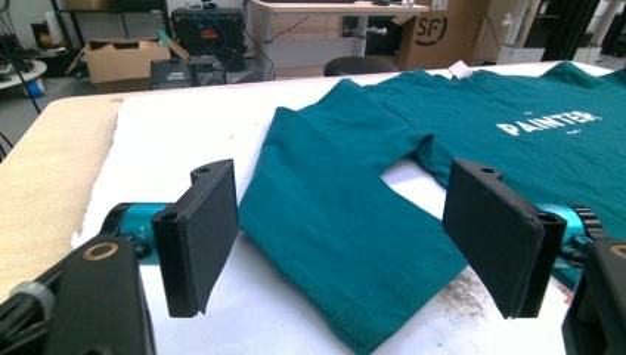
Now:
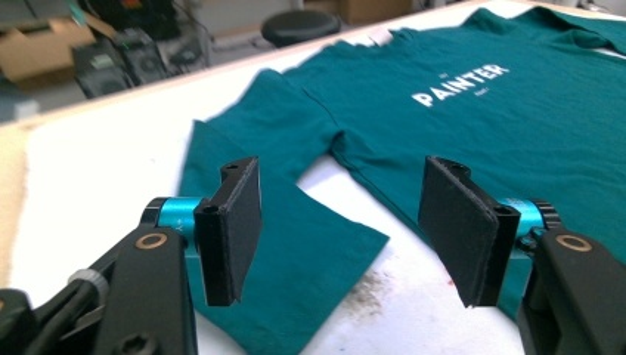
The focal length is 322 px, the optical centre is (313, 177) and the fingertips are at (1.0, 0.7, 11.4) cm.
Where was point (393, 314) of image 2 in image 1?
[498, 319]
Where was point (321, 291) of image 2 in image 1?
[413, 278]
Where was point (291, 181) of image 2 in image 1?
[375, 173]
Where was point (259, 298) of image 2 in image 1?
[343, 272]
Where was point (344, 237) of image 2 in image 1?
[434, 232]
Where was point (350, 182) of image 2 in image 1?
[435, 185]
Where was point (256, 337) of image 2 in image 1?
[341, 307]
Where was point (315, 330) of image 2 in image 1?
[408, 315]
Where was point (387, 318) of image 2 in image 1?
[490, 322]
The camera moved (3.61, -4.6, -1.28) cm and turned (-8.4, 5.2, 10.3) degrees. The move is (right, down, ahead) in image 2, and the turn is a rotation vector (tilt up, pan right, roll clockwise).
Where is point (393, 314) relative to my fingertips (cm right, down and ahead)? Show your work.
Match in image 1: (498, 319)
Lens distortion: small
Without the rotation = (498, 319) rotated by (8.4, -5.2, -10.3) degrees = (470, 232)
Parallax in y = 232 − 314 = -82 px
Pixels from centre = 232 − 177 = 55 px
Depth = (focal length × move down − pixels from centre × move ahead) ÷ parallax = (322 × (-4.6) − 55 × (-1.28)) ÷ (-82) = (-1481.2 − (-70.4)) ÷ (-82) = -1410.8 ÷ (-82) = 17.2 cm
Right of the camera = (x − centre x) × depth ÷ focal length = (393 − 313) × 17.2 ÷ 322 = 4.3 cm
Down from the camera = (y − centre y) × depth ÷ focal length = (314 − 177) × 17.2 ÷ 322 = 7.3 cm
From the fingertips = (right, down, depth) − fingertips = (4.3, 7.3, 17.2) − (1.0, 0.7, 11.4) = (3.3, 6.6, 5.8) cm
Would closing now pinch that exact spot? no
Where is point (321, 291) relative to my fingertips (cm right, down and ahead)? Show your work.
Match in image 1: (413, 278)
Lens distortion: small
Without the rotation = (413, 278) rotated by (8.4, -5.2, -10.3) degrees = (391, 211)
Parallax in y = 211 − 291 = -80 px
Pixels from centre = 211 − 177 = 34 px
Depth = (focal length × move down − pixels from centre × move ahead) ÷ parallax = (322 × (-4.6) − 34 × (-1.28)) ÷ (-80) = (-1481.2 − (-43.52)) ÷ (-80) = -1437.68 ÷ (-80) = 18.0 cm
Right of the camera = (x − centre x) × depth ÷ focal length = (321 − 313) × 18.0 ÷ 322 = 0.4 cm
Down from the camera = (y − centre y) × depth ÷ focal length = (291 − 177) × 18.0 ÷ 322 = 6.4 cm
From the fingertips = (right, down, depth) − fingertips = (0.4, 6.4, 18.0) − (1.0, 0.7, 11.4) = (-0.6, 5.7, 6.6) cm
Would closing now pinch that exact spot? no
